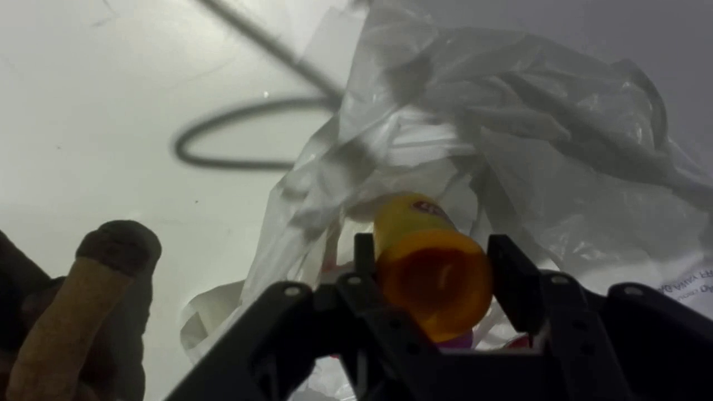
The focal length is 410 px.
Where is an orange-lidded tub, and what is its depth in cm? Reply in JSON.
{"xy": [434, 270], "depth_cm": 15.8}
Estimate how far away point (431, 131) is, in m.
0.19
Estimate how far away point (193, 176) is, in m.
0.20
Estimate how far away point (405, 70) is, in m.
0.18
